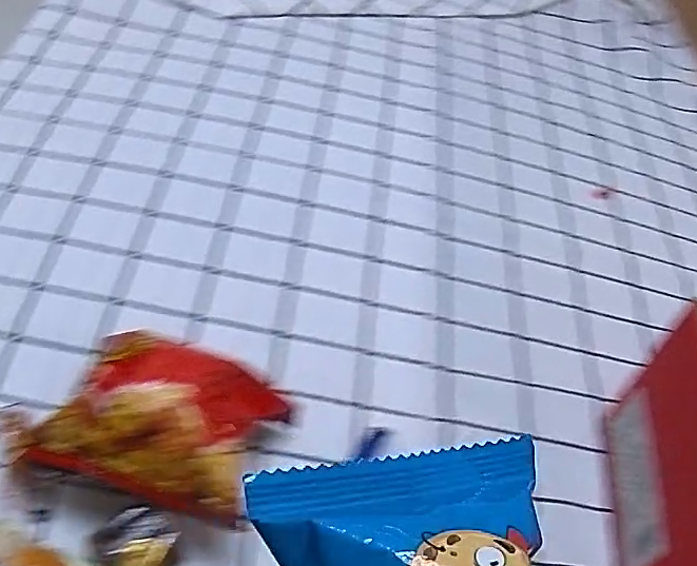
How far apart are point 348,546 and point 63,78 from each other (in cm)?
53.1

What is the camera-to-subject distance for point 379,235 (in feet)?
1.674

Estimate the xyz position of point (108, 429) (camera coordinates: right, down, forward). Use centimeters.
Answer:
(-10.0, 5.7, 31.1)

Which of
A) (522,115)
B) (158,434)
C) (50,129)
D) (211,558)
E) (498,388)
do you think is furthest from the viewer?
(522,115)

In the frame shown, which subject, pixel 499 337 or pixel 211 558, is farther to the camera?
pixel 499 337

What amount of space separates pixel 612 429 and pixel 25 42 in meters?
0.528

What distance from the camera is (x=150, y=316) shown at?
0.424 meters

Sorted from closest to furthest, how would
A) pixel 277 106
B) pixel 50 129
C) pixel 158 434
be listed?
pixel 158 434 → pixel 50 129 → pixel 277 106

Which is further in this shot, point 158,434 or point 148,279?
point 148,279

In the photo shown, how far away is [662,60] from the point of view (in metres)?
0.817

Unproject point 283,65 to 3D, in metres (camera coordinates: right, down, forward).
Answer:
(-0.056, -0.180, 0.635)

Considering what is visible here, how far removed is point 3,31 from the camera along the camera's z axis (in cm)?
59.8

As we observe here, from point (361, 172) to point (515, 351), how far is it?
17.4 cm

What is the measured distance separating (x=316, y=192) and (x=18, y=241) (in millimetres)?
196

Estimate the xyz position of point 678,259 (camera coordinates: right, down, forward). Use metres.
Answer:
(0.253, -0.023, 0.574)

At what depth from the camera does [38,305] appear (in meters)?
0.413

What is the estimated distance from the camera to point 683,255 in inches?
22.85

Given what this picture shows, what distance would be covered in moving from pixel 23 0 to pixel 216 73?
0.698ft

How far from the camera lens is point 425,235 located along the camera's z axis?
0.521 meters

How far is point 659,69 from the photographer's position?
805 millimetres

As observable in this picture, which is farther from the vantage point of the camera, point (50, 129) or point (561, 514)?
point (50, 129)

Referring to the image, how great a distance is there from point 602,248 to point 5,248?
406 mm

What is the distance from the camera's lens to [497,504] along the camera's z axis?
132 mm
